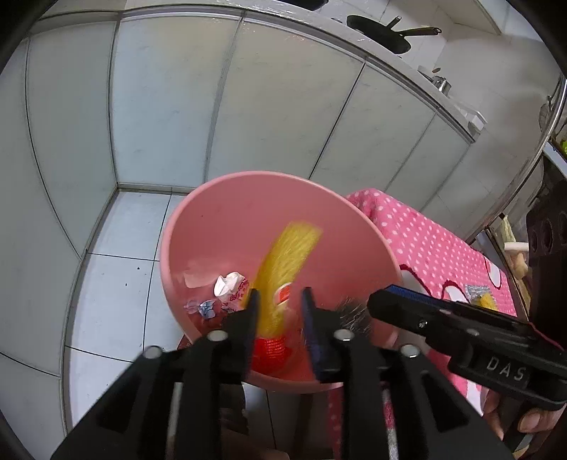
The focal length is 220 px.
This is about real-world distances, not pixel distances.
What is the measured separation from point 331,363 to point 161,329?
58.4cm

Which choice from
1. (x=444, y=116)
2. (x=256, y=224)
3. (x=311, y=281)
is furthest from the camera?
(x=444, y=116)

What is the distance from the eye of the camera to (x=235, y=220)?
10.27 inches

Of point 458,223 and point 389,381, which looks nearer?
point 389,381

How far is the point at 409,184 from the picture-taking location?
3.012 ft

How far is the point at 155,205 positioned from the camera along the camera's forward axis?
0.73 metres

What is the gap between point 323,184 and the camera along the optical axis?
0.86 meters

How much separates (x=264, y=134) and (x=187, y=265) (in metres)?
0.59

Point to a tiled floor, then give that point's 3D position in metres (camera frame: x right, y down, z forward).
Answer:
[113,269], at (-0.524, 0.090, 0.530)

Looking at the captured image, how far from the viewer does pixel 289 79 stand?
515 mm

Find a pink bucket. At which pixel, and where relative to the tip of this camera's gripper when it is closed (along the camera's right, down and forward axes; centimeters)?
(177, 226), offset (-8.3, -4.6, 3.0)

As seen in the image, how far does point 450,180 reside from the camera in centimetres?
88.7

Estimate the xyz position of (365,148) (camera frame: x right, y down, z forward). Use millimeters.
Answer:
(322, -352, 744)

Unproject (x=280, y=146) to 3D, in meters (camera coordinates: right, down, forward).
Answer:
(-0.005, -0.323, 0.704)

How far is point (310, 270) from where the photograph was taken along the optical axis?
0.32 m

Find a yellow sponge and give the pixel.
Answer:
(486, 301)

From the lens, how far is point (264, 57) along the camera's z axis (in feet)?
1.48

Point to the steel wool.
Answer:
(351, 311)

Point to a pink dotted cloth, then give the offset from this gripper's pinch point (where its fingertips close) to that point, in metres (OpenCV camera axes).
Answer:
(425,248), offset (0.207, -0.024, 0.135)

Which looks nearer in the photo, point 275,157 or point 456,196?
point 275,157

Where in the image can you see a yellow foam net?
(287,255)

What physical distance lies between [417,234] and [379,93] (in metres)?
0.58

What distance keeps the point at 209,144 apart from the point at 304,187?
544 mm
